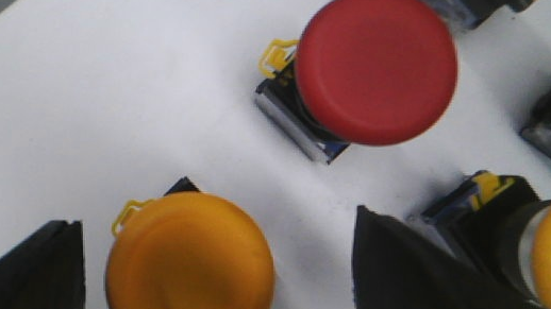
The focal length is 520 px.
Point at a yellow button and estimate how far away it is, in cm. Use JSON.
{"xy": [190, 276], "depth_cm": 11.7}
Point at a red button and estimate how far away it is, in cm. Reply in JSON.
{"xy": [376, 53], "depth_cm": 12.2}
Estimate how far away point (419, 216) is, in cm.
18.3
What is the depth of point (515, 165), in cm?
19.8
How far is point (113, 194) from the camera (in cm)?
19.1
